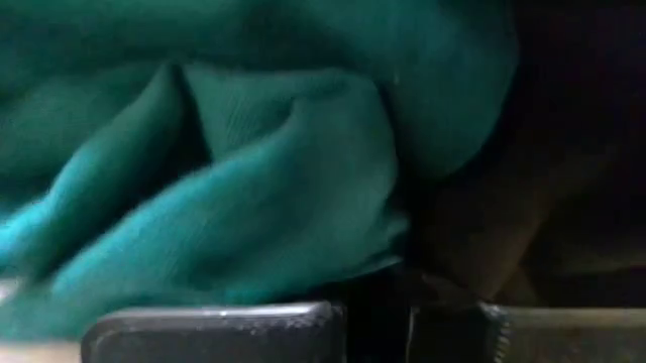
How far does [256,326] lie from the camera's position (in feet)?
0.114

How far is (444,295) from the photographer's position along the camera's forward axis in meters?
0.062

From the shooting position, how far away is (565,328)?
3.5cm

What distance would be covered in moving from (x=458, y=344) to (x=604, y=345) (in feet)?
0.051

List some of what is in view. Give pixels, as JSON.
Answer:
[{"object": "teal towel", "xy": [232, 192]}]

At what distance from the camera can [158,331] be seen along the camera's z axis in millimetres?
35

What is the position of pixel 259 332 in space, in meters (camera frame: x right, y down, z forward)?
(-0.008, 0.016, 0.035)

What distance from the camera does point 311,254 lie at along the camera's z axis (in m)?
0.074

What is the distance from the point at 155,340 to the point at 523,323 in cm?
3.9

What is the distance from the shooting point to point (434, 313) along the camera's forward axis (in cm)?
5.3

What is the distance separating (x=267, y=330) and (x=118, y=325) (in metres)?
0.016

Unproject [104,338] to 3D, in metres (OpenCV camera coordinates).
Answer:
(-0.024, 0.017, 0.035)

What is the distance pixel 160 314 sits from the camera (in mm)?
35

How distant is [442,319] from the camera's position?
0.050 m
